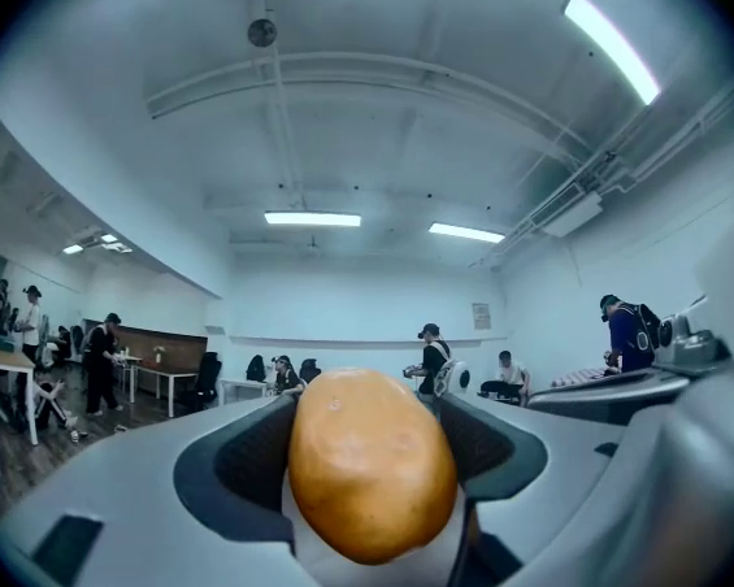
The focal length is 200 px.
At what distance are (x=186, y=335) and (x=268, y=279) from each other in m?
2.170

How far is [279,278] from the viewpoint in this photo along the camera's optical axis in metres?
3.733

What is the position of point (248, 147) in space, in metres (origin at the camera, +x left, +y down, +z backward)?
(1.502, -1.879, -1.964)

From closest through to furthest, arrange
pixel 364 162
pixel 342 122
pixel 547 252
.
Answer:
pixel 342 122 → pixel 364 162 → pixel 547 252

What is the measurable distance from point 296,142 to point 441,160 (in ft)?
6.068

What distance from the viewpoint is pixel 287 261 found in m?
3.842

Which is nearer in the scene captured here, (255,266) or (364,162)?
(364,162)

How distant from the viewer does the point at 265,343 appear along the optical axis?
11.270 feet

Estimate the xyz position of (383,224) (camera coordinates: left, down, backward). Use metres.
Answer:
(-0.307, -1.269, -3.471)

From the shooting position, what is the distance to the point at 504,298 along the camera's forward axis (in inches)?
161.06

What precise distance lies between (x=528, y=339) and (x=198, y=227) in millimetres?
6368

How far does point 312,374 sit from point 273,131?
343.4 centimetres

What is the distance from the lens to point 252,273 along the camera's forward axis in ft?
12.113

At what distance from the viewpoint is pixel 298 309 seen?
362.3 centimetres

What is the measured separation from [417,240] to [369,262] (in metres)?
1.077

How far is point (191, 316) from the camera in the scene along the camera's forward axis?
333.2 cm

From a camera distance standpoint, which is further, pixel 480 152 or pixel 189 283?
pixel 189 283

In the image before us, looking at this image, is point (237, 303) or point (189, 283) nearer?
point (189, 283)

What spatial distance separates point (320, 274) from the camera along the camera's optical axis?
384.8cm

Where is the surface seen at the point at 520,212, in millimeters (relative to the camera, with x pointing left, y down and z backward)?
(-2786, -1499, -2921)

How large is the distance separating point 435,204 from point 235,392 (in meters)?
4.844

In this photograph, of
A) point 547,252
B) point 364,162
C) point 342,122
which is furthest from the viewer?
point 547,252

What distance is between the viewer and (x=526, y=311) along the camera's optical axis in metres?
3.464
